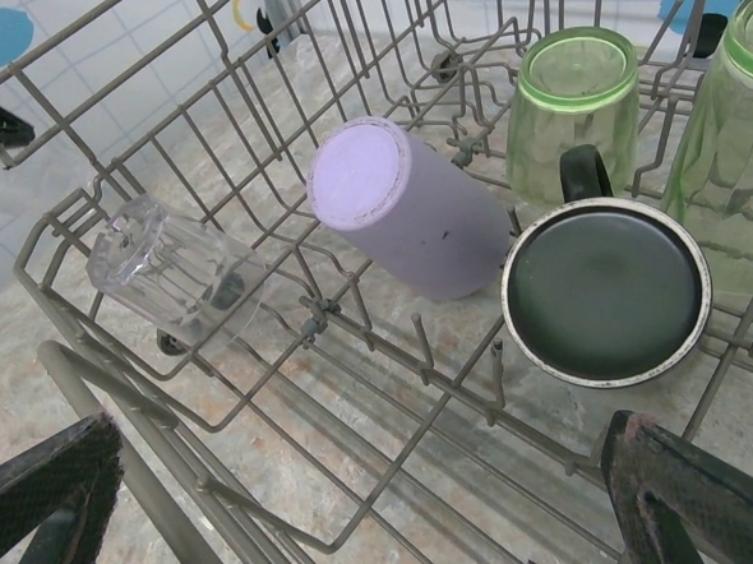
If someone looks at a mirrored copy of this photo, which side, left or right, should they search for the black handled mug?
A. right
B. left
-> B.
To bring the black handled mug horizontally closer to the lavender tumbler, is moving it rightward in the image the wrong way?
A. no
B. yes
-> B.
